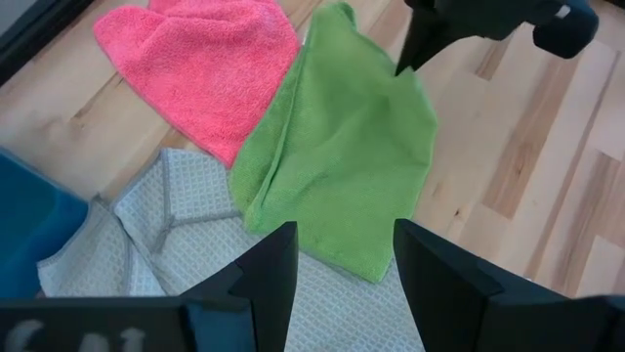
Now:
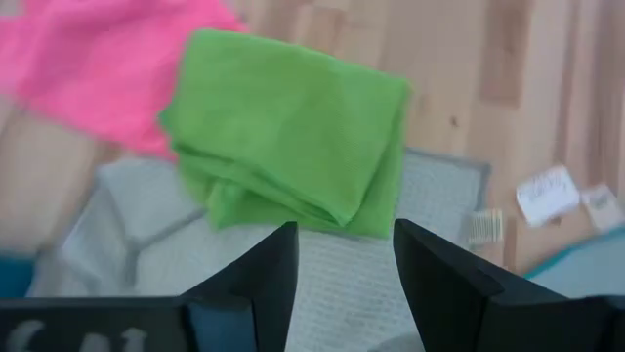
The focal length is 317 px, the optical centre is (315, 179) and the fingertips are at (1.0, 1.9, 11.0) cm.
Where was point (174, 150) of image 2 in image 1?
[233, 158]
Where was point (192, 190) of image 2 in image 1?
[236, 194]
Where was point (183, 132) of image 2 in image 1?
[243, 147]
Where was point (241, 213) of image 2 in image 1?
[272, 227]
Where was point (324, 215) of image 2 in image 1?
[331, 250]
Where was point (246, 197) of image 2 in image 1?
[278, 215]
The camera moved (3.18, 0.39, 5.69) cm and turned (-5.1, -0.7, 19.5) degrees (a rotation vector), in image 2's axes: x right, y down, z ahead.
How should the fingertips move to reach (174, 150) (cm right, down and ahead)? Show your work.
In image 1: (233, 158)
Lens distortion: small
Corrected for the turn = (233, 158) rotated by (5.1, 0.7, -19.5) degrees = (230, 158)
Shift in x = 230 - 174 = 56 px
Pixels from centre = 230 - 315 = -85 px
Depth = (focal length × move right - pixels from centre × move ahead) / shift = (317 × 3.18 - (-85) × 5.69) / 56 = (1008.06 - (-483.65)) / 56 = 1491.71 / 56 = 26.6 cm
Right of the camera = (x - centre x) × depth / focal length = (174 - 315) × 26.6 / 317 = -11.8 cm
Down from the camera = (y - centre y) × depth / focal length = (150 - 179) × 26.6 / 317 = -2.4 cm
From the fingertips = (right, down, depth) - fingertips = (-11.8, -2.4, 26.6) - (1.0, 1.9, 11.0) = (-12.8, -4.3, 15.6) cm
Is that point where the fingertips would close? no
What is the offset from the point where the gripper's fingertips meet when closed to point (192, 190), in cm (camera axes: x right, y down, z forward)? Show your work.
In image 1: (236, 194)
Lens distortion: small
Corrected for the turn = (236, 194) rotated by (5.1, 0.7, -19.5) degrees = (245, 191)
Shift in x = 245 - 192 = 53 px
Pixels from centre = 245 - 315 = -70 px
Depth = (focal length × move right - pixels from centre × move ahead) / shift = (317 × 3.18 - (-70) × 5.69) / 53 = (1008.06 - (-398.3)) / 53 = 1406.36 / 53 = 26.5 cm
Right of the camera = (x - centre x) × depth / focal length = (192 - 315) × 26.5 / 317 = -10.3 cm
Down from the camera = (y - centre y) × depth / focal length = (190 - 179) × 26.5 / 317 = 0.9 cm
From the fingertips = (right, down, depth) - fingertips = (-10.3, 0.9, 26.5) - (1.0, 1.9, 11.0) = (-11.3, -1.0, 15.5) cm
Is that point where the fingertips would close? no
